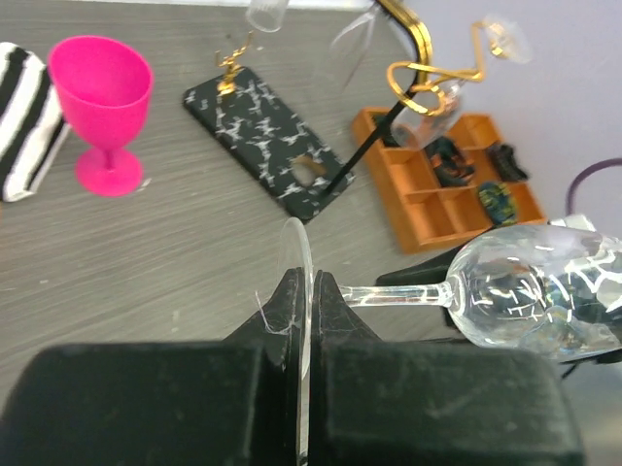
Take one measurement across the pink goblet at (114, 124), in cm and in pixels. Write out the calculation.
True span ≈ 18.0 cm
Endpoints: (91, 36), (131, 190)
Apparent span = √((131 - 91)² + (190 - 36)²) = 159 px
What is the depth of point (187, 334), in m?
0.430
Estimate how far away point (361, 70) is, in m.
0.777
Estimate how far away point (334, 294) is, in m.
0.113
